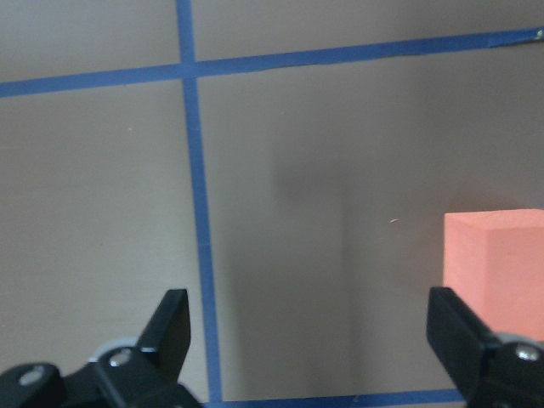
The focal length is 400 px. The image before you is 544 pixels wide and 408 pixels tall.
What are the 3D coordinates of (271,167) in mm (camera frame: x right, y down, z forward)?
(-5, -24, 267)

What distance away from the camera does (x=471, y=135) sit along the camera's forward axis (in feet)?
0.85

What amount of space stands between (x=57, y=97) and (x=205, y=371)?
0.22m

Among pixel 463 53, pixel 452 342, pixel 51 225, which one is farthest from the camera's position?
pixel 51 225

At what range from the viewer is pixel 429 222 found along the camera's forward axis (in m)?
0.27

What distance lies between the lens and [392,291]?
0.27 m

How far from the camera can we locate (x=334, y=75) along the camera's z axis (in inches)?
10.19

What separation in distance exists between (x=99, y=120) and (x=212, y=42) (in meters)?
0.09

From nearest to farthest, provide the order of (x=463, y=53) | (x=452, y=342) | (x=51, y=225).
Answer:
(x=452, y=342) < (x=463, y=53) < (x=51, y=225)

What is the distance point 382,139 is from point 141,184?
165mm

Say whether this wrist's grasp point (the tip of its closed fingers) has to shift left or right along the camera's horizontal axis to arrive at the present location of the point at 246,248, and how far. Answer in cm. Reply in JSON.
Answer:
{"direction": "left", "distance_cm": 3.4}

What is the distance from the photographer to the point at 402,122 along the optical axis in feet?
0.85

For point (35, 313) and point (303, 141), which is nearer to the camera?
point (303, 141)

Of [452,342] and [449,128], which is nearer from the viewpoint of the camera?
[452,342]

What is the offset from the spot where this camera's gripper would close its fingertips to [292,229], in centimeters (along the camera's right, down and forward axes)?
(-0.2, -2.0, 11.2)

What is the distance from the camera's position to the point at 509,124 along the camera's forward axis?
0.26m

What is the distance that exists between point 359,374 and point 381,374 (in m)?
0.01

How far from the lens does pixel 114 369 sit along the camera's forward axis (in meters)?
0.10

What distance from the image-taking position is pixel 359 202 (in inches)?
10.50

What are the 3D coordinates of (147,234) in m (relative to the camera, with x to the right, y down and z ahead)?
(-0.091, 0.022, 0.276)

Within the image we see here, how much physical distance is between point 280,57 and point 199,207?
0.11 meters

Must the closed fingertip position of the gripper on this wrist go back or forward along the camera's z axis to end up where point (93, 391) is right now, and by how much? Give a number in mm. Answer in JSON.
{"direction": "back", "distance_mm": 67}

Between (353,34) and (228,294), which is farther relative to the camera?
(228,294)

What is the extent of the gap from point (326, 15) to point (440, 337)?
207 millimetres

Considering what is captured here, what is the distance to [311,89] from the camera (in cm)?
26.0

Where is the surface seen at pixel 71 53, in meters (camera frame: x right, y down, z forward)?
(-0.139, -0.100, 0.265)

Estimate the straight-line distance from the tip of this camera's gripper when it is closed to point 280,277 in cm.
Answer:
11.7
